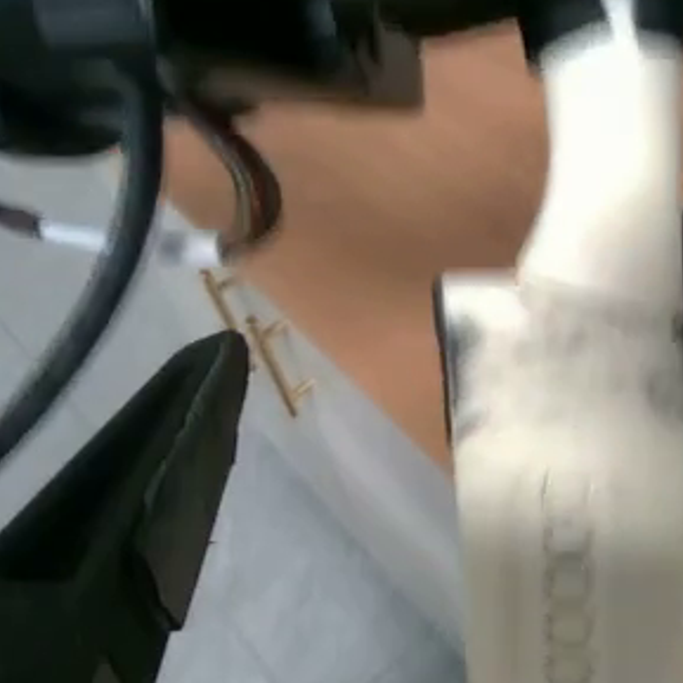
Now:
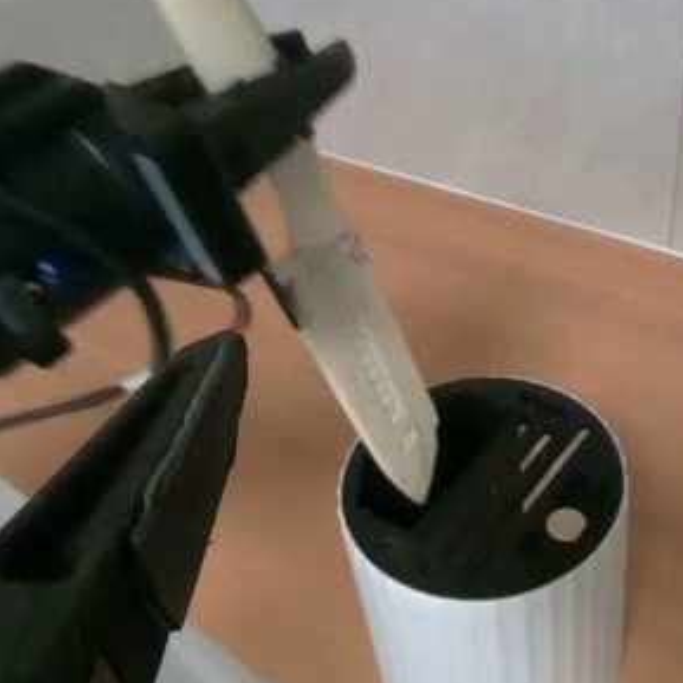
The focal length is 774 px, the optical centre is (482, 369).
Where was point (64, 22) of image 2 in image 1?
out of view
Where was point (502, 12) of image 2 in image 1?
out of view
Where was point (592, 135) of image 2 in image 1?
out of view
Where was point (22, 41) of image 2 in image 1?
out of view
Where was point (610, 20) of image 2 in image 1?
out of view
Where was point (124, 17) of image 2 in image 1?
out of view
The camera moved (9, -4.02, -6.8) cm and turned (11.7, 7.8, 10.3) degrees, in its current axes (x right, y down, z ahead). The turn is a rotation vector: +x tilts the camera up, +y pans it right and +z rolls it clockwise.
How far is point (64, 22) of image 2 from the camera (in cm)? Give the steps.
In image 1: out of view, so can't triangulate
Depth ~ 94.8 cm
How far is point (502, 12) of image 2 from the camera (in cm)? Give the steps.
In image 1: out of view, so can't triangulate
Depth ~ 73.0 cm
